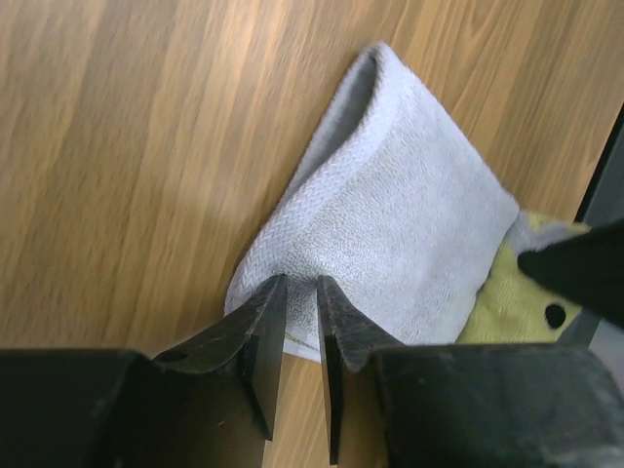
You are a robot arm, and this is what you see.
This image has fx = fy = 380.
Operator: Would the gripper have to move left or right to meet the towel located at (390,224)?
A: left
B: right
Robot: B
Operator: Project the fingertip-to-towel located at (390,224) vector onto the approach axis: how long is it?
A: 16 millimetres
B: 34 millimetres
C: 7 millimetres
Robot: B
